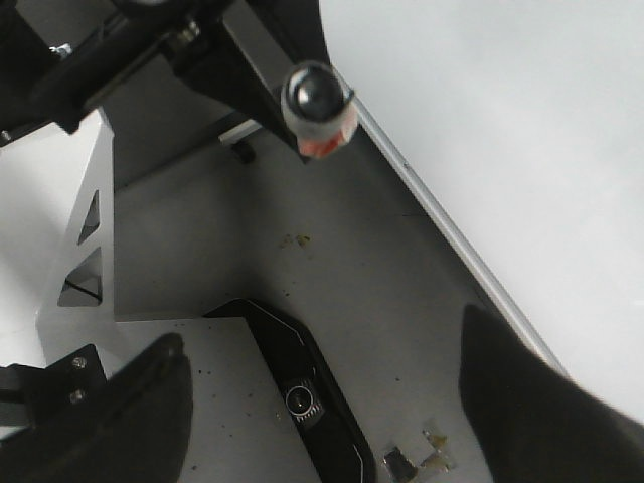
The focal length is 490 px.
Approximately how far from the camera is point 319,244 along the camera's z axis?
1234 millimetres

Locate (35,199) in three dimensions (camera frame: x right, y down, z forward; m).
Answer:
(-0.275, -0.029, 0.485)

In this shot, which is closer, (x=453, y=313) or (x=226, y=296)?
(x=453, y=313)

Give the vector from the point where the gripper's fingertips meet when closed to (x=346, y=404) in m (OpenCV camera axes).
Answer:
(0.051, 0.308, 0.855)

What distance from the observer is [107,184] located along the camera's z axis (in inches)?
19.88

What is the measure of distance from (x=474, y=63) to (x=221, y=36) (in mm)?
280

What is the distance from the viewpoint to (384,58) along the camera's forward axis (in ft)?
1.587

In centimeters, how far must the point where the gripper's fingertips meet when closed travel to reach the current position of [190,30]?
13.1

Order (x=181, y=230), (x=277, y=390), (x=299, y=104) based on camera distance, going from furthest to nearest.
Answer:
(x=181, y=230), (x=277, y=390), (x=299, y=104)

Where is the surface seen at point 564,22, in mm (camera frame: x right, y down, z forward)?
(165, -139, 336)

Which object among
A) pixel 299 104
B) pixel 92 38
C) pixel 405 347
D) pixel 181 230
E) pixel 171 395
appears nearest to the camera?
pixel 171 395

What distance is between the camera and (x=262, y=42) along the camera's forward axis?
0.625 feet

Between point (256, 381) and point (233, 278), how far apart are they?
1.448 feet

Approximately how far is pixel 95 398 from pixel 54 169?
458 millimetres

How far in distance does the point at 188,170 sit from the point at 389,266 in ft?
2.003

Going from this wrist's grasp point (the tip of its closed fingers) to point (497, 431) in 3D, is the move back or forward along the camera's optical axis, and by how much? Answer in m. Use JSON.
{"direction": "back", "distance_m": 0.022}

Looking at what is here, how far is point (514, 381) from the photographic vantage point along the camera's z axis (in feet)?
0.284

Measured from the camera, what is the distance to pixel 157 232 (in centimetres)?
130.3

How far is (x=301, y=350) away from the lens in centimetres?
96.6

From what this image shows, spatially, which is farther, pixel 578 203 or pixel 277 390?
pixel 277 390

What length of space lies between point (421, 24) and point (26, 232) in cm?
42.2

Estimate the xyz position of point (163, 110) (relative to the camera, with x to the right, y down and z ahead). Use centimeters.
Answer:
(-35.9, -27.7, 115.1)

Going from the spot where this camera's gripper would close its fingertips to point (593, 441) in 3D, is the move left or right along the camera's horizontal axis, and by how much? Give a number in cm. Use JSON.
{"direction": "right", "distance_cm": 3.4}

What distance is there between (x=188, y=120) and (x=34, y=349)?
83.7cm

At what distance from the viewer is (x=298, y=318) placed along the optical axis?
1.167 metres

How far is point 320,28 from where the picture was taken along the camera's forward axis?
20.0 centimetres

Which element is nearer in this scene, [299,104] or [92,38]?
[299,104]
